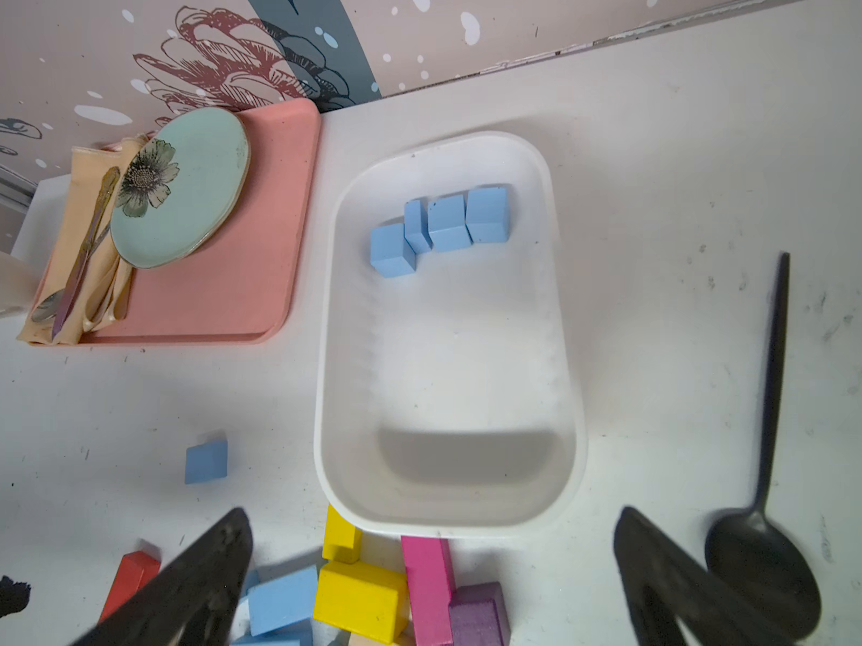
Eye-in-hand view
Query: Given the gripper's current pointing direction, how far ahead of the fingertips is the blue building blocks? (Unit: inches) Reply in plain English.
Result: The blue building blocks: 8.9 inches.
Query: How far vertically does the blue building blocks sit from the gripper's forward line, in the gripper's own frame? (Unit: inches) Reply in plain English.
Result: Just 0.9 inches up.
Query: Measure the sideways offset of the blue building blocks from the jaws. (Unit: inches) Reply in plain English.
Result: Roughly 0.3 inches to the right for the blue building blocks.
